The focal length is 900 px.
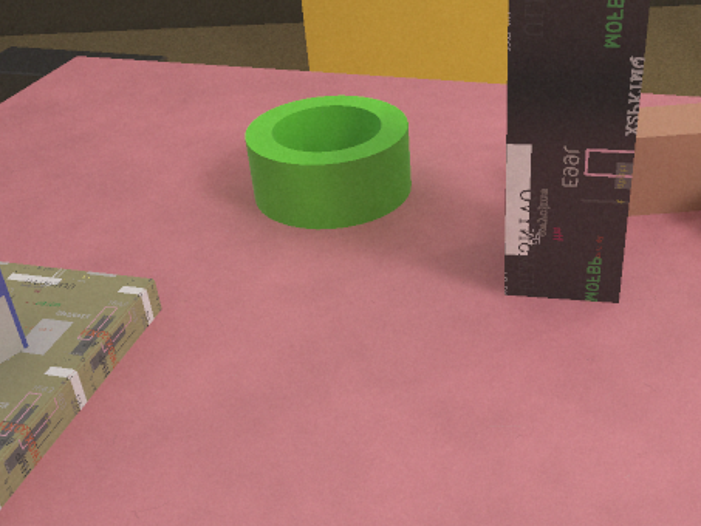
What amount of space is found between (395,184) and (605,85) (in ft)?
0.651

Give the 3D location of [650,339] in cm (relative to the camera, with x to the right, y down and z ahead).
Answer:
(16.2, 4.1, 47.6)

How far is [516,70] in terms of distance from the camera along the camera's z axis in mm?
446

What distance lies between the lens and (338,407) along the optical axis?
453 millimetres

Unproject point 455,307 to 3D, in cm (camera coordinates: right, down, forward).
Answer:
(6.1, 2.6, 51.6)

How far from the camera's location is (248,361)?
0.491 m

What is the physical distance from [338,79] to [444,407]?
17.85 inches

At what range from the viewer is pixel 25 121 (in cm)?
79.8

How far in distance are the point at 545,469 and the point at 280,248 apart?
0.249 m

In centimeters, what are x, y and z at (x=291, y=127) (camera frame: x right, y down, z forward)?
(-4.2, -9.7, 65.3)

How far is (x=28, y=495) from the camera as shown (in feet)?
1.384

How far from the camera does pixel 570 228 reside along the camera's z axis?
486 mm

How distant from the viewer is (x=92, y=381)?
47.7 centimetres

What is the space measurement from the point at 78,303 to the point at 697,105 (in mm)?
410

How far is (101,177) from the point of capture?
0.695 m

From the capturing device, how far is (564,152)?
1.519ft

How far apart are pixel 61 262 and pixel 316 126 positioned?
20.2cm
